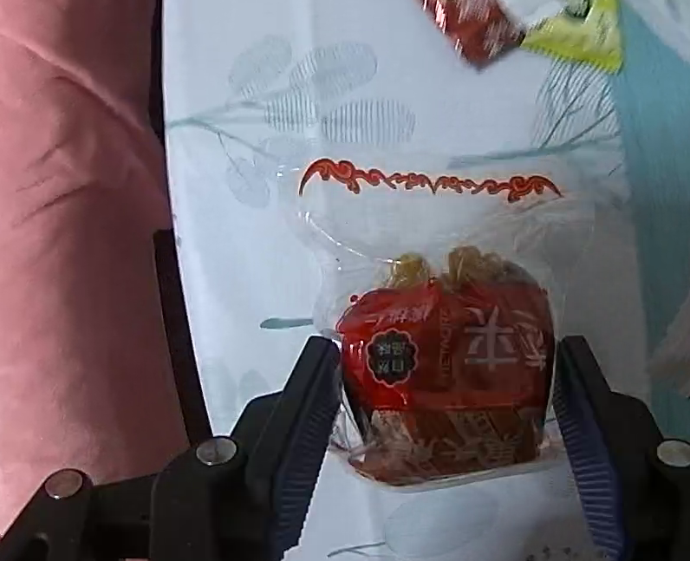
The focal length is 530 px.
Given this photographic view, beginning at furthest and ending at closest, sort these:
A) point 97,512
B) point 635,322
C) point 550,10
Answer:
point 635,322
point 550,10
point 97,512

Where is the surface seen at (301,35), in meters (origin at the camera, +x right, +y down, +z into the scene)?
(-0.022, -0.106, 0.218)

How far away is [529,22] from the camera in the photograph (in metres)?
0.20

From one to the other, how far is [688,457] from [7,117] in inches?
18.75

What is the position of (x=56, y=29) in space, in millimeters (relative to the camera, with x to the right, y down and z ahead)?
(-259, -201, 376)

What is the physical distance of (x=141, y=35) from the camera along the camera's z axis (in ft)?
1.62

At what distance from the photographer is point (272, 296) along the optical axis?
0.22 m

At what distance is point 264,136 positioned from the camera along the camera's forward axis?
221mm

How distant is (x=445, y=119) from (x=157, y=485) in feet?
0.62

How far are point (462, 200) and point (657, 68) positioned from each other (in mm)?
122

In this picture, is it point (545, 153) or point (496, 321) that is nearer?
point (496, 321)

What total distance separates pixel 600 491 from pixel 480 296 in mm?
44

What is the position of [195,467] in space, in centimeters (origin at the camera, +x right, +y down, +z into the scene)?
(-2.4, 2.9, 7.8)

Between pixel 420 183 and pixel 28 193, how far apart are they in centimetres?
33.0

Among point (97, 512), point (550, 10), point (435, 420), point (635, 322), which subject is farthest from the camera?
point (635, 322)

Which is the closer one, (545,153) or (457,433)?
(457,433)

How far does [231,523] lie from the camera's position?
0.07 m

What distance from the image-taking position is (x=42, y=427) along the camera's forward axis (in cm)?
36.8

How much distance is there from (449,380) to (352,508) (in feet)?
0.50

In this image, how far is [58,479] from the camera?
74 mm

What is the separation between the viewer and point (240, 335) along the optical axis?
0.736ft

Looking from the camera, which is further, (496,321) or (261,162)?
(261,162)

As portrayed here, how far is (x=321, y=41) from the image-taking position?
21.8cm
